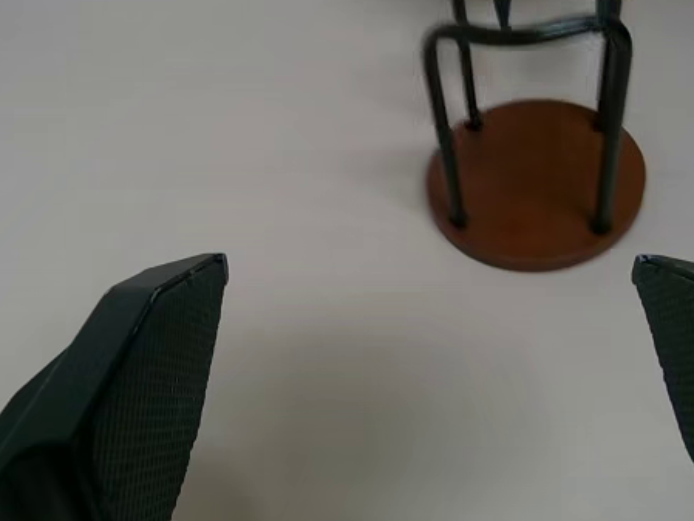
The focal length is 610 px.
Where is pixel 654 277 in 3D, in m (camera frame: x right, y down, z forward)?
(0.050, 0.003, 0.098)

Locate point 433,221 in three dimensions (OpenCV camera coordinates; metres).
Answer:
(0.042, -0.019, 0.296)

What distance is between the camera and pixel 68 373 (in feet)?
0.215

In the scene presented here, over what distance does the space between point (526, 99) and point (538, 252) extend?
10.1 cm

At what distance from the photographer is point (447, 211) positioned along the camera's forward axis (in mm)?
282

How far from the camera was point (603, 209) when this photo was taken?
244 mm

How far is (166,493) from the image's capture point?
78 millimetres

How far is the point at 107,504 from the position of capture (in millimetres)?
64

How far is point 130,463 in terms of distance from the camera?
0.225ft

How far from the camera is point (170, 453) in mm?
79

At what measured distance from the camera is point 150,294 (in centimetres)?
7.7

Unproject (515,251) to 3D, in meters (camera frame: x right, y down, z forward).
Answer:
(0.072, -0.004, 0.258)

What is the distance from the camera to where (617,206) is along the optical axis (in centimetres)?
26.0
